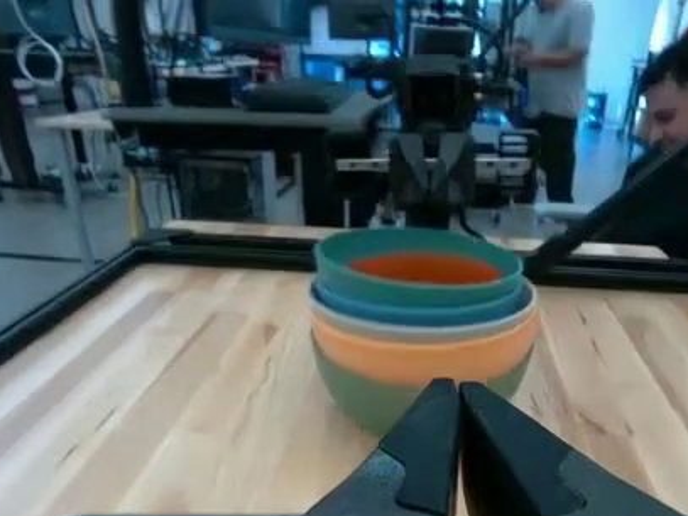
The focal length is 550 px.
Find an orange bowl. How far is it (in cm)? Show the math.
Location: (479, 361)
Edge pixels: (324, 351), (532, 346)
Apparent size = √((532 − 324)² + (351 − 346)²) = 208 px
Physical size ≈ 14.4 cm
Distance = focal length × physical size ÷ apparent size = 550 × 14.4 ÷ 208 = 38.1 cm
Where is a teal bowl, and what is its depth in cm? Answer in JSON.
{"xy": [350, 246], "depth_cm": 44.0}
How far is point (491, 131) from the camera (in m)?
0.498
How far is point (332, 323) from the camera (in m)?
0.360
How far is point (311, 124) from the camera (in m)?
0.938
